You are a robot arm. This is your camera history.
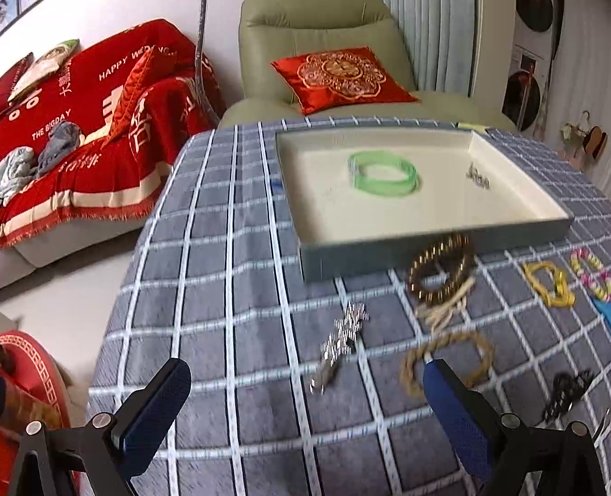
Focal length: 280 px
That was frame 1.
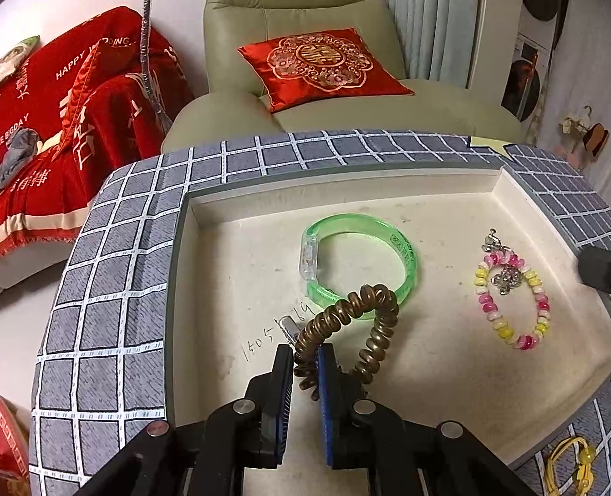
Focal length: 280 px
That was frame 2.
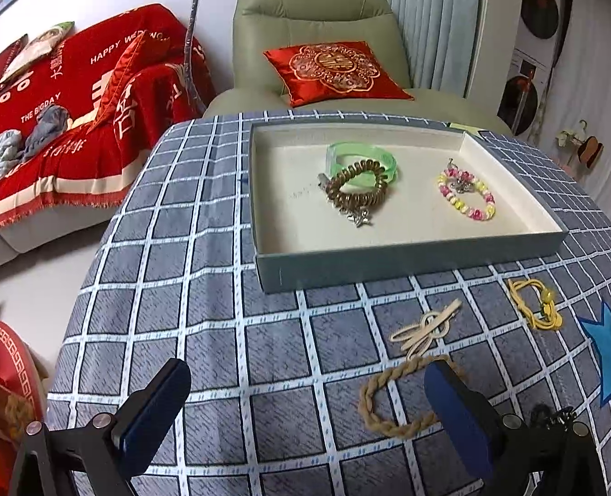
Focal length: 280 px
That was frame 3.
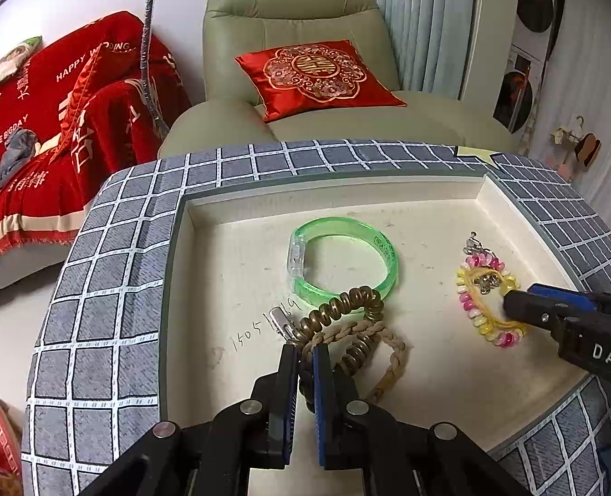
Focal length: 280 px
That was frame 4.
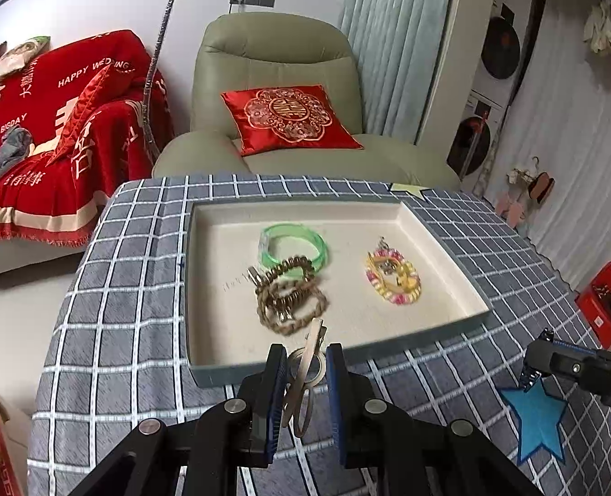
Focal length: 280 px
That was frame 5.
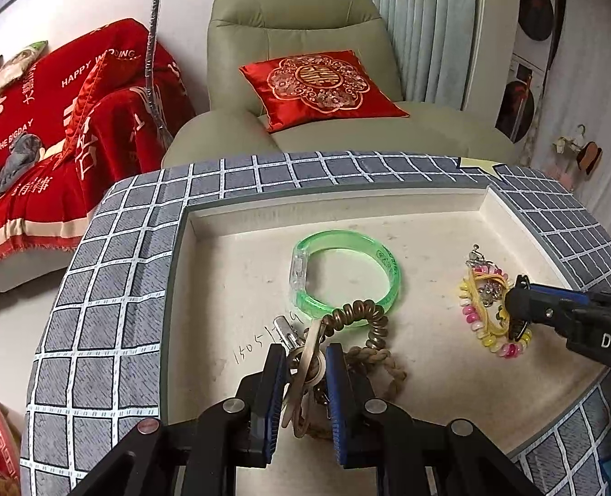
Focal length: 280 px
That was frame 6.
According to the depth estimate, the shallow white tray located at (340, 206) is 22.9 centimeters from the camera.
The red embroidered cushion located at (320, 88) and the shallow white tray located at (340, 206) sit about 65.9 centimeters from each other.
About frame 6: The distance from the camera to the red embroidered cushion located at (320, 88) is 72.5 centimeters.
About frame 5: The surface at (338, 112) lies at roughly 117.4 centimeters from the camera.
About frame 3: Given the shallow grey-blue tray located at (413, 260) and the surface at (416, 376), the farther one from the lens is the shallow grey-blue tray located at (413, 260).
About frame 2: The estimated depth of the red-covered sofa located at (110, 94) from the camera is 49.4 centimeters.
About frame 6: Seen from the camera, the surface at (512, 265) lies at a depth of 20.7 centimeters.
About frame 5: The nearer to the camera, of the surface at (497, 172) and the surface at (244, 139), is the surface at (244, 139).
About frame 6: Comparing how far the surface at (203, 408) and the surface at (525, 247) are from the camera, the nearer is the surface at (203, 408).
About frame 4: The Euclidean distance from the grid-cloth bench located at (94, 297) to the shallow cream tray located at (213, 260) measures 10.3 centimeters.
